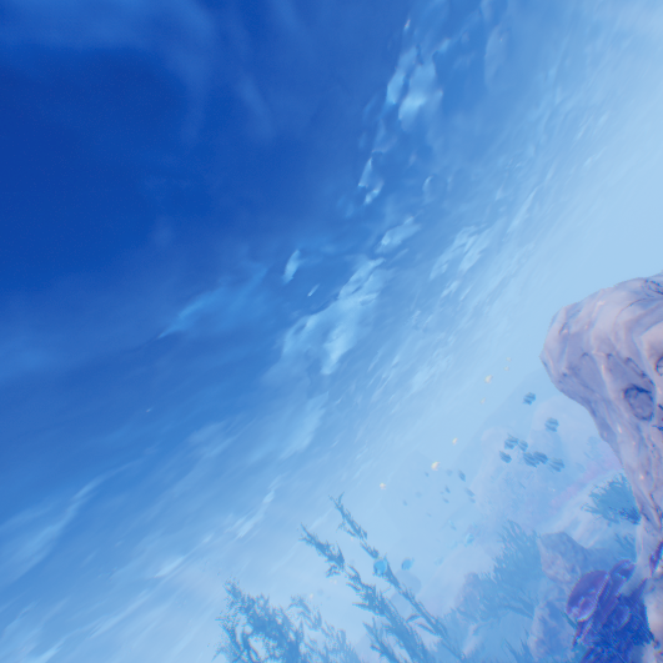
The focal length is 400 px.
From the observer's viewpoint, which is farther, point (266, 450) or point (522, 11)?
point (266, 450)

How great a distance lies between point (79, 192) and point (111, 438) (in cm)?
765

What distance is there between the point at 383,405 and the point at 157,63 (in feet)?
94.6

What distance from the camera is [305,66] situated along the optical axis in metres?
8.72

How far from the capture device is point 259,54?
7.86 metres

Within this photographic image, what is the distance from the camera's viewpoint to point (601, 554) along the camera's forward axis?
1236 cm

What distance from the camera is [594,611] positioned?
716cm

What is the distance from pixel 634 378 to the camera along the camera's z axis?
22.8 ft

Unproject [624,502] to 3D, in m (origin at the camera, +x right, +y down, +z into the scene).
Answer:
(10.35, 5.99, 13.83)

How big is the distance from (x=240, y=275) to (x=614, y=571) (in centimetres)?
1099

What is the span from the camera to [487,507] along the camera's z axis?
32.1 m

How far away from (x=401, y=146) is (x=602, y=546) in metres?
15.2

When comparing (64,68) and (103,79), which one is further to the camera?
(103,79)

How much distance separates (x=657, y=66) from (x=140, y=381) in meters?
41.4

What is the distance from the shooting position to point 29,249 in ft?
24.3

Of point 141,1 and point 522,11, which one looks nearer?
point 141,1

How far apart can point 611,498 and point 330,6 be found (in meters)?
17.8

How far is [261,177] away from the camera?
9.87m

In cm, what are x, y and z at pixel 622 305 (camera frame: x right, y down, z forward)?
(541, -50, 711)

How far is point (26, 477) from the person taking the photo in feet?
35.8

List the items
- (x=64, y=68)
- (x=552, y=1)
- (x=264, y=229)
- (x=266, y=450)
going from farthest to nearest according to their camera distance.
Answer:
(x=266, y=450) > (x=552, y=1) > (x=264, y=229) > (x=64, y=68)

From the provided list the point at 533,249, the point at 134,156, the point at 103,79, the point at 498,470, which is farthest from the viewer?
the point at 533,249

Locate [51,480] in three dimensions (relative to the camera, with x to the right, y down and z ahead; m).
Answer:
(-7.60, 4.02, 11.60)
